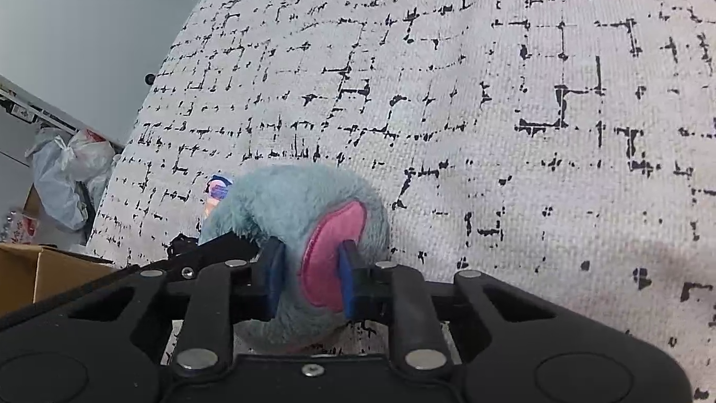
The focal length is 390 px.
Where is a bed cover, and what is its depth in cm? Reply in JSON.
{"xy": [473, 10], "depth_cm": 21.0}
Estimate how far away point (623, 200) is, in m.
0.110
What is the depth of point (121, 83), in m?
1.272
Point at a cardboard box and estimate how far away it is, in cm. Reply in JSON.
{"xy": [27, 274], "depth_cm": 33.4}
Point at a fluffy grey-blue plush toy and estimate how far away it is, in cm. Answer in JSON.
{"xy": [311, 206], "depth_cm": 14.4}
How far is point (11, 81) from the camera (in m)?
0.967
